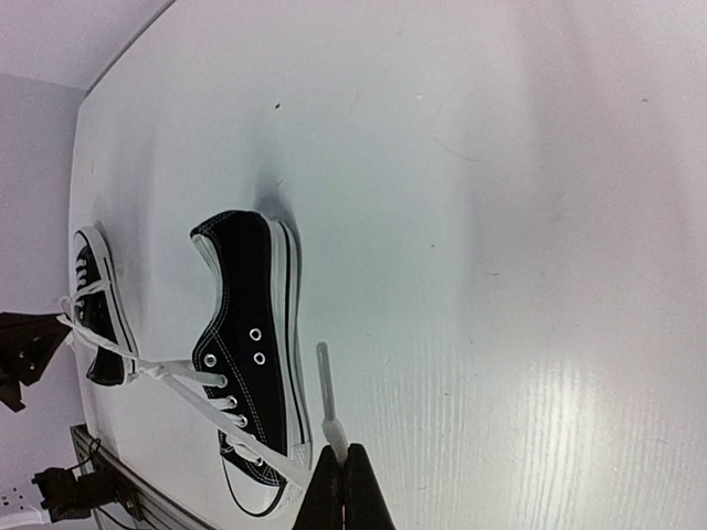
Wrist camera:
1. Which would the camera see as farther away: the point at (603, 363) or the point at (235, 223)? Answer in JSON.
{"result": "point at (235, 223)"}
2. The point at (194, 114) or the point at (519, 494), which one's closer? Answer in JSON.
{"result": "point at (519, 494)"}
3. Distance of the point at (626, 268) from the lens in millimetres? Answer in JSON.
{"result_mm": 160}
